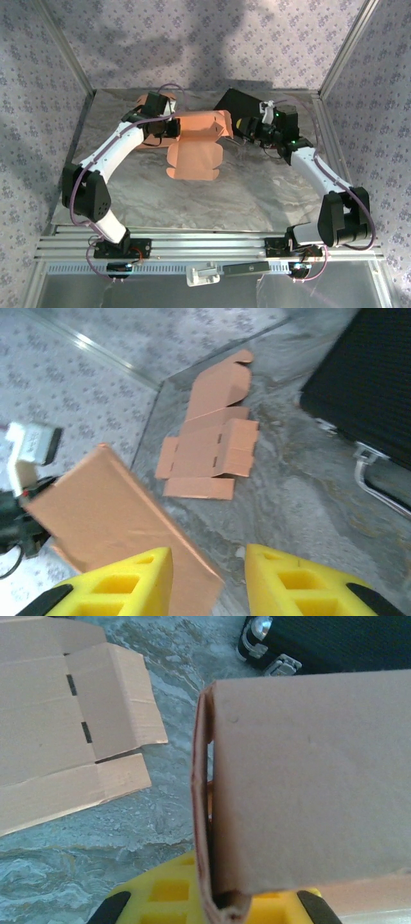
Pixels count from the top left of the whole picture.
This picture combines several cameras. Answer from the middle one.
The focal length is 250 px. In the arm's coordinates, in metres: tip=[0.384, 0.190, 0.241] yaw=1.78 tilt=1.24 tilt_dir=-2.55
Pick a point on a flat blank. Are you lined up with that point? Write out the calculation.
Flat blank: at (205, 449)
Where the gripper would land if it went straight down: (398, 602)
Gap right in the picture ≈ -0.208 m
Gap up in the picture ≈ 0.276 m
Picture right, in the arm's axes = (cos(yaw), sin(yaw)) = (cos(1.78), sin(1.78)) = (-0.208, 0.978)
Picture up, in the arm's axes = (-sin(yaw), cos(yaw)) = (-0.978, -0.208)
Move = gap right * picture right + gap up * picture up = -0.208 * (-0.208, 0.978) + 0.276 * (-0.978, -0.208) = (-0.227, -0.261) m
New position = tip + move = (0.384, 0.190) + (-0.227, -0.261) = (0.157, -0.071) m
Length of the move = sqrt((-0.227)^2 + (-0.261)^2) = 0.346 m
Lined up (within 0.02 m)? 0.346 >= 0.02, so no
